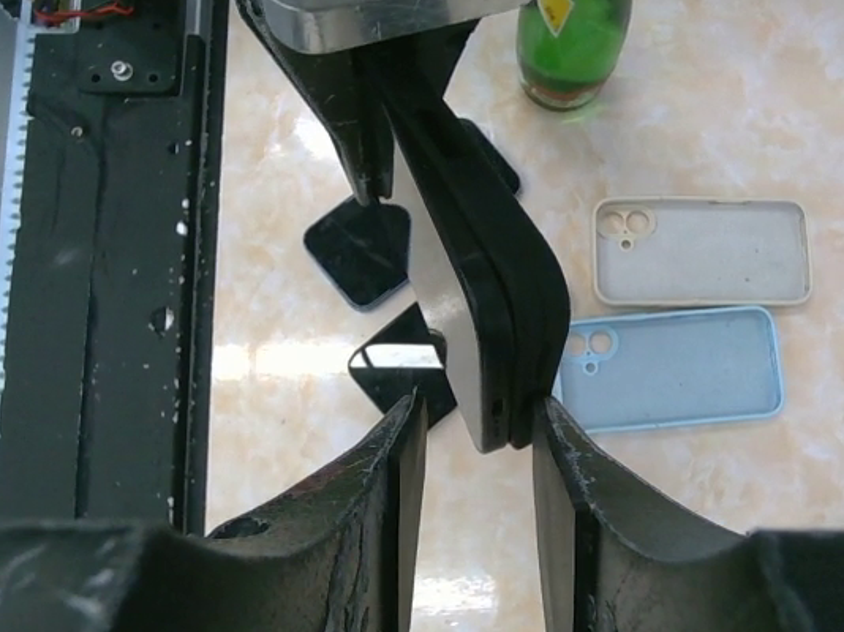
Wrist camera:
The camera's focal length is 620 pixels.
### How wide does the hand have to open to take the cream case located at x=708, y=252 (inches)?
3.0

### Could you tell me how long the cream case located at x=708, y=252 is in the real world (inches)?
6.0

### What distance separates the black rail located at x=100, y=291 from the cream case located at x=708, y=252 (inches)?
16.5

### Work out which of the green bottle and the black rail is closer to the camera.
green bottle

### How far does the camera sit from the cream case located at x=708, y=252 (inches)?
17.0

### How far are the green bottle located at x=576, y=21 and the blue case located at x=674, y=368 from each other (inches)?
8.9

